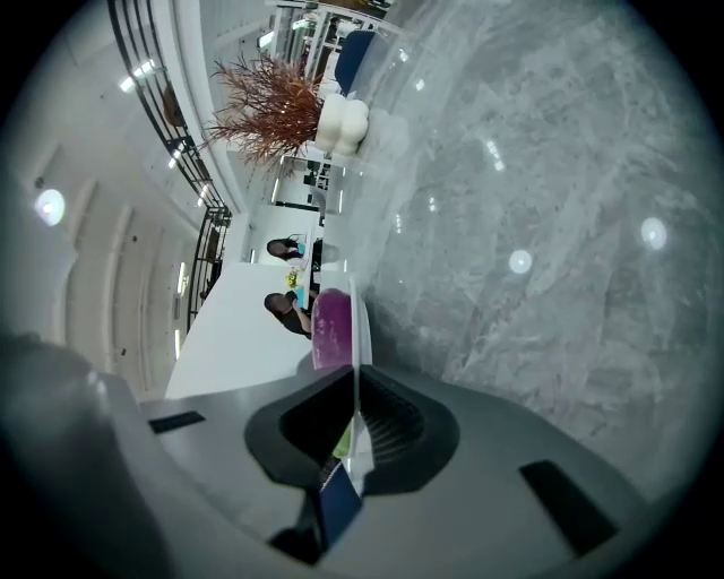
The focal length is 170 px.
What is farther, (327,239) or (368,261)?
(327,239)

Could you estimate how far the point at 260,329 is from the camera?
2705 mm

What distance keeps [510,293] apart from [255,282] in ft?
11.049

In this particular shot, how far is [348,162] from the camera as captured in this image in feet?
1.177

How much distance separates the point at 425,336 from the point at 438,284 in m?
0.037

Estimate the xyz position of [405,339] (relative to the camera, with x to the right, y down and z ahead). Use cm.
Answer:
(3.6, 4.2, 13.2)

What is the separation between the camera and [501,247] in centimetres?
6.6

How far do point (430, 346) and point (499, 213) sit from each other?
0.088 metres

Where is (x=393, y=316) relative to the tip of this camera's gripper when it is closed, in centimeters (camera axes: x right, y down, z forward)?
(3.6, -2.7, 4.6)

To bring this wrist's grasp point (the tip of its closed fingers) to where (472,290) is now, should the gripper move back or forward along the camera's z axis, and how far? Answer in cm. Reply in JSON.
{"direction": "back", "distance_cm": 2.5}

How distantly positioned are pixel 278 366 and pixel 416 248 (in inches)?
131.12

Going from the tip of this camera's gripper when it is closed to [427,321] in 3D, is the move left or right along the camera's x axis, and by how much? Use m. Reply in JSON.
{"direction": "right", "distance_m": 0.052}

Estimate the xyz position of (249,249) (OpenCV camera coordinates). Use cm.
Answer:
(-370.9, -126.2, 507.0)

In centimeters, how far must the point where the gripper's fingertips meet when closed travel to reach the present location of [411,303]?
6.6

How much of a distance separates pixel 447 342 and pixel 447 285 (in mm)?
34

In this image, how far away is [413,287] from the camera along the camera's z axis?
12.9 centimetres

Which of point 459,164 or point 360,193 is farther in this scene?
point 360,193

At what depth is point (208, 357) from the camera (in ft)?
7.679

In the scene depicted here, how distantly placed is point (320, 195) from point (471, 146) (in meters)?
1.756

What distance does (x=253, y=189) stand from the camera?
453.8cm

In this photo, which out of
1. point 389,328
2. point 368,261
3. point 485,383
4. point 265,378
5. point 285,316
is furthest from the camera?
point 265,378

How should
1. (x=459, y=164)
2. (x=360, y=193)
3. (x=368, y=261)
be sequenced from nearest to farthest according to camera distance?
(x=459, y=164), (x=368, y=261), (x=360, y=193)

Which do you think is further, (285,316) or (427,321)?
(285,316)

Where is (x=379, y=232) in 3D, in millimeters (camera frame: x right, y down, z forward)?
(21, -62, 189)

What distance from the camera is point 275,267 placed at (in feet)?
9.718

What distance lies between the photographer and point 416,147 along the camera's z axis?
12.6 cm

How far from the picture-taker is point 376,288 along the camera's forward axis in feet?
0.621
